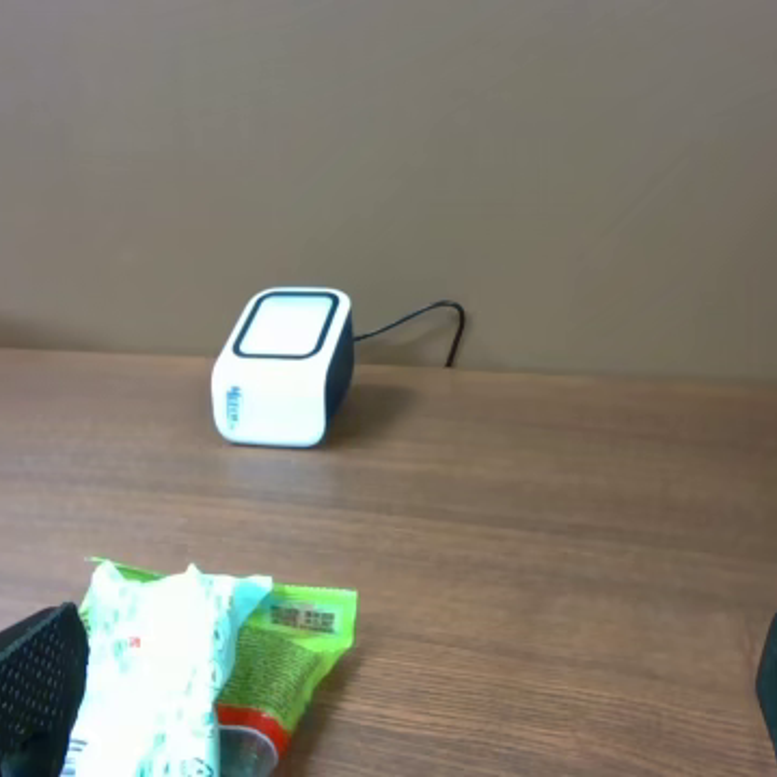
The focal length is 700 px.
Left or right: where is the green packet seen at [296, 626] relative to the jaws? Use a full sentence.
Aligning the TCP with the green packet seen at [296, 626] requires a shift to the left.
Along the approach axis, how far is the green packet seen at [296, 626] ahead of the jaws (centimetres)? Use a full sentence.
The gripper's remaining advance to be level with the green packet seen at [296, 626] is 17.7 cm.
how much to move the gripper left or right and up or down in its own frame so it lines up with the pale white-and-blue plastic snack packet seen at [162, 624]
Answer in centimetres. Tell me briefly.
Shift 10.8 cm to the left and 13.8 cm down.
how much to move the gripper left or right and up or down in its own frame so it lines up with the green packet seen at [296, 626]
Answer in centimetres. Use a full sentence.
The gripper should go 6.0 cm to the left and 16.6 cm down.
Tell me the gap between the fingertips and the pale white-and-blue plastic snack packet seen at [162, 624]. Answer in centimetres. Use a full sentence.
Right now, the pale white-and-blue plastic snack packet seen at [162, 624] is 23.0 cm from the gripper tips.
